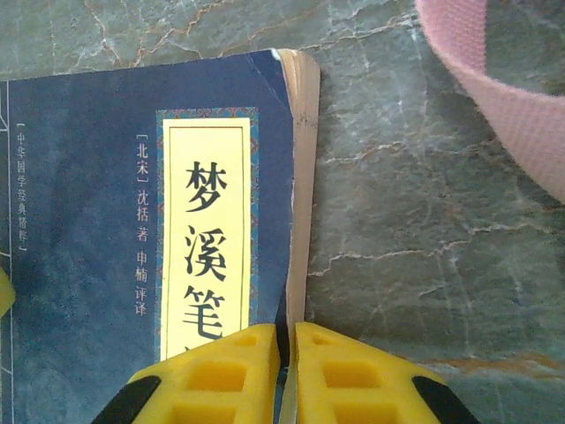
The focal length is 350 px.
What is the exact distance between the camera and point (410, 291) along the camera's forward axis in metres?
0.086

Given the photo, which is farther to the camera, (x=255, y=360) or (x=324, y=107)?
(x=324, y=107)

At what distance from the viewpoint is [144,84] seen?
4.01 inches

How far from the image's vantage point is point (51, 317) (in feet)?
0.417

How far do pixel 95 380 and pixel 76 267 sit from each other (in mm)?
40

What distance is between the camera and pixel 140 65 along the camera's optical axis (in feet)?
0.375

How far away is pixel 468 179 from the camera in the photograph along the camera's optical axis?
3.12 inches

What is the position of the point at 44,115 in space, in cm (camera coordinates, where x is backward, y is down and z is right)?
(-12.0, -3.3, -8.5)

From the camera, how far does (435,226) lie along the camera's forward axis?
8.3 cm

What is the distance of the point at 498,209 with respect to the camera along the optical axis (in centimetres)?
7.7

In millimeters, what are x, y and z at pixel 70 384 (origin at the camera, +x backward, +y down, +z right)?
(-126, 65, -80)

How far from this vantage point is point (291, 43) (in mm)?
93

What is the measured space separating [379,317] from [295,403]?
3.3cm

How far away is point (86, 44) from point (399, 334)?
0.140 meters

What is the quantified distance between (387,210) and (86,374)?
11.8cm

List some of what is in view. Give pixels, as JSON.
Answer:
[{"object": "pink strap", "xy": [503, 88]}]

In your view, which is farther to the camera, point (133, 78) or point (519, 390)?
point (133, 78)
